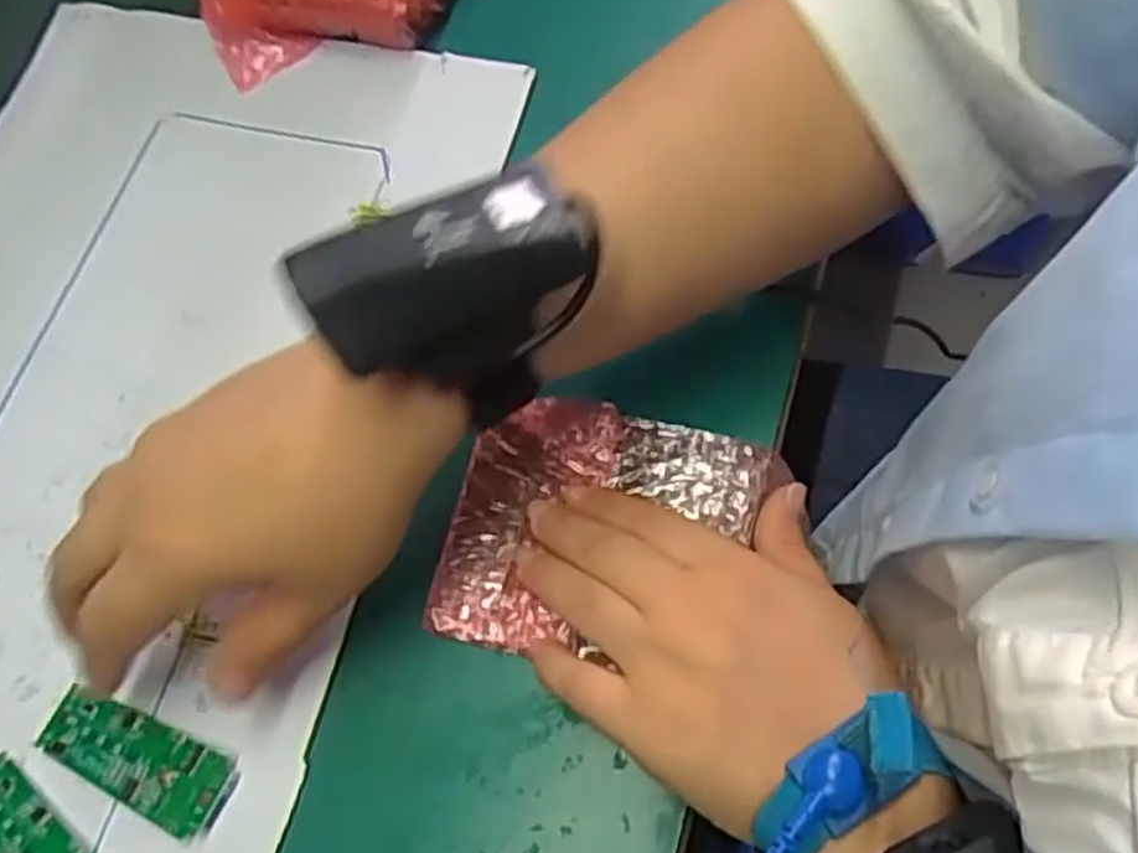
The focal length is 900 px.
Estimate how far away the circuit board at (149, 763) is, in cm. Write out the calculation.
Opposite edges: (57, 706), (222, 810)
True size ≈ 6.8 cm
Size in the image = √((222 − 57)² + (810 − 706)²) = 195 px
Distance from the camera = focal length × true size / size in the image = 900 × 6.8 / 195 = 31.4 cm
